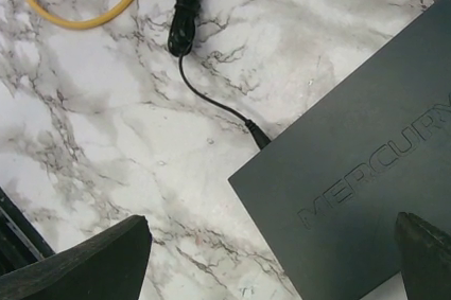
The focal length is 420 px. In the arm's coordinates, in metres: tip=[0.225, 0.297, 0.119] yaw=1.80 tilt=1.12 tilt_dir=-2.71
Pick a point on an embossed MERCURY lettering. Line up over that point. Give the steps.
Embossed MERCURY lettering: at (387, 156)
Spot straight below the gripper: (334, 235)
Offset right in the image: about 0.030 m
Offset up in the image: about 0.039 m
Image right, in the arm's axes = (cos(yaw), sin(yaw)) = (cos(1.80), sin(1.80)) = (-0.227, 0.974)
Image up, in the arm's axes = (-sin(yaw), cos(yaw)) = (-0.974, -0.227)
Move = offset right * image right + offset up * image up = 0.030 * (-0.227, 0.974) + 0.039 * (-0.974, -0.227) = (-0.045, 0.020) m
Goal = tip + move = (0.225, 0.297) + (-0.045, 0.020) = (0.180, 0.317) m
Length of the move = sqrt((-0.045)^2 + 0.020^2) = 0.049 m
Lined up before the move (within 0.02 m)? 0.049 >= 0.02, so no
